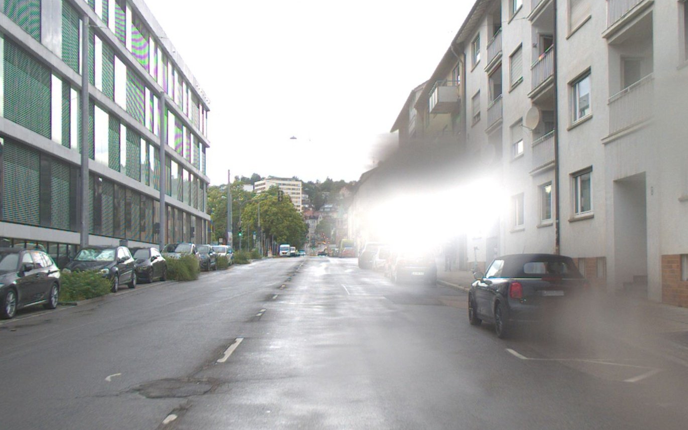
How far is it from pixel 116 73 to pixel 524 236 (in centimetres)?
2653

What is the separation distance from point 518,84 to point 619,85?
406 inches

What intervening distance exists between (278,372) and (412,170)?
54.8 m

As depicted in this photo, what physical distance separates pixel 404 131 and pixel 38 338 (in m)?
62.6

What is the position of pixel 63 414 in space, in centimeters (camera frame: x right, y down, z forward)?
(-258, 175, 742)

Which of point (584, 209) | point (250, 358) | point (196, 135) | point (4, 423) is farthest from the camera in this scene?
point (196, 135)

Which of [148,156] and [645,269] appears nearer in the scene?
[645,269]

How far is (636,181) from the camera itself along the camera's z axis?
21688 millimetres

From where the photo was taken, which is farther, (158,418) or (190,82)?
(190,82)

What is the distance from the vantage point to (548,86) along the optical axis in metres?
28.0

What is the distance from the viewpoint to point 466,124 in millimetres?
43555

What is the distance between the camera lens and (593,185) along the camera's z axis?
23.9 metres

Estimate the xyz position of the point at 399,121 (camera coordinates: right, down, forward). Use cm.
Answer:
(505, -809, 7396)

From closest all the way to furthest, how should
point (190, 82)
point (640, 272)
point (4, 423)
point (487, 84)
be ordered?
point (4, 423), point (640, 272), point (487, 84), point (190, 82)

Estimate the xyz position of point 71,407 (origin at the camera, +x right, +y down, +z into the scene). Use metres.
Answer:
(-2.59, 1.75, 7.69)

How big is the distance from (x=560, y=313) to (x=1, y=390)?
914 centimetres

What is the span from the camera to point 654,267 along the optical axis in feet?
62.8

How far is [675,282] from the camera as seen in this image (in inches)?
713

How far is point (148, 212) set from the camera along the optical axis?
55.0 metres

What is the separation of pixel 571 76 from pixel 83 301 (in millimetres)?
15861

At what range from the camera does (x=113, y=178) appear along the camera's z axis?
4478 cm

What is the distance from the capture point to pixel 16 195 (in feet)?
103

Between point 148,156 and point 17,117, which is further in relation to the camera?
point 148,156
